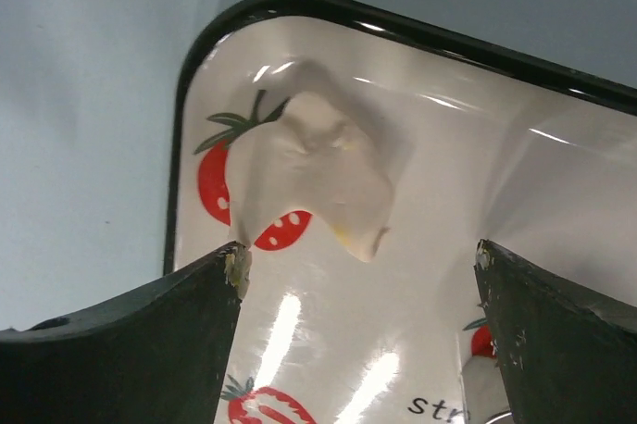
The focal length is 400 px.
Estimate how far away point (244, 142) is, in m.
0.137
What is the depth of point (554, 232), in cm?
14.9
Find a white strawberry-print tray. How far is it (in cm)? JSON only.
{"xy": [530, 169], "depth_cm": 14.0}
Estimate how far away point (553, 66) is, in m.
0.124
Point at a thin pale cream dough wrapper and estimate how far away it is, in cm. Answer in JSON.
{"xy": [302, 165], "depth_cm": 13.8}
